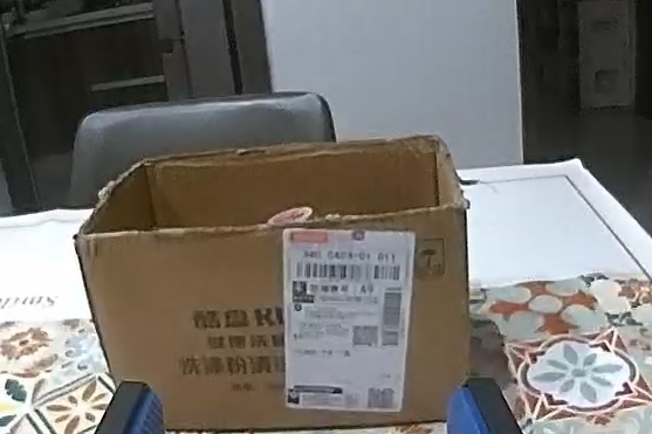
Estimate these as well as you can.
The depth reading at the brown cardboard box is 0.429 m.
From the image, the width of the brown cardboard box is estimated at 0.229 m.
